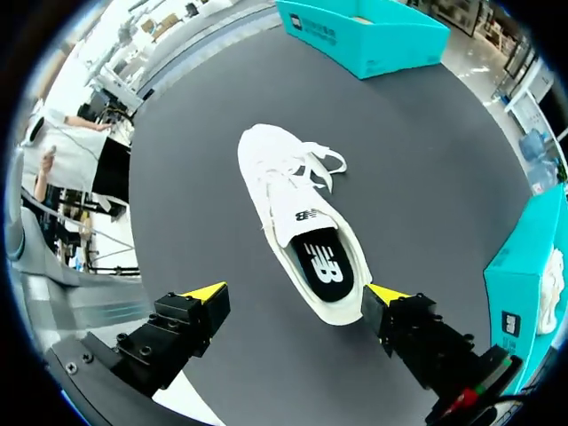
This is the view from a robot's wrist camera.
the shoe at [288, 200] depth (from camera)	6.9 in.
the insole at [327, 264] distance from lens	8.6 in.
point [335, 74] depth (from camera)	11.9 in.
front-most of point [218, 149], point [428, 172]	Point [428, 172].
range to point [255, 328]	10.1 in.
